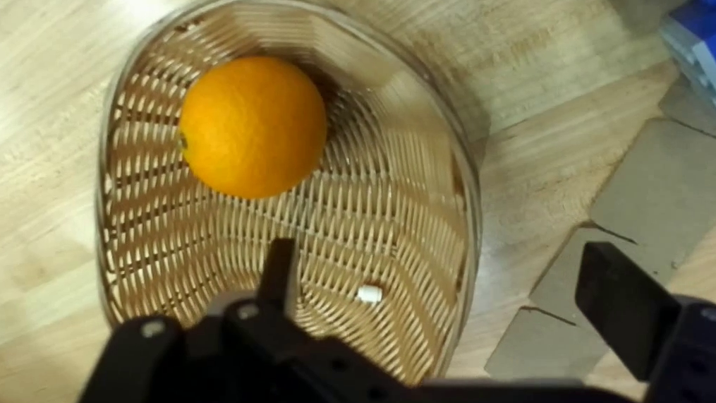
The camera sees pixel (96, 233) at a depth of twenty-two centimetres.
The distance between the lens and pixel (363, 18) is twenty-two centimetres.
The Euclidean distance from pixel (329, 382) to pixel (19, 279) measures thirty-four centimetres.
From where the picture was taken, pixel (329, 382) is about eight centimetres away.
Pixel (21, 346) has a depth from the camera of thirty-seven centimetres.
